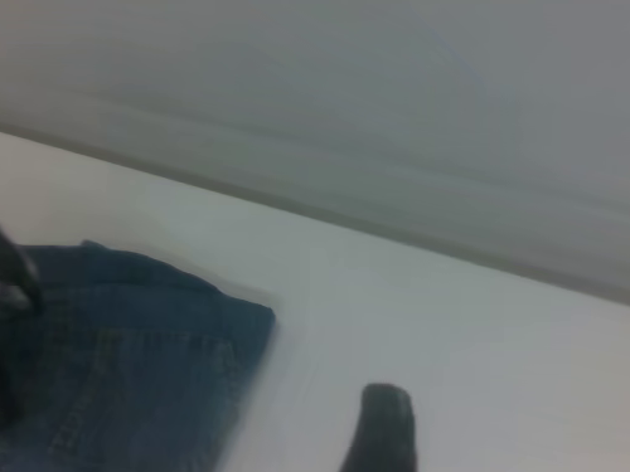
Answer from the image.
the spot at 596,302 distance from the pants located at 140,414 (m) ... 0.411
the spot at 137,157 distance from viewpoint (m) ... 0.896
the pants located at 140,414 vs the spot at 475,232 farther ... spot at 475,232
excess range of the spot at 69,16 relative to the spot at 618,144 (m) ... 0.099
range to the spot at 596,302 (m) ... 0.696
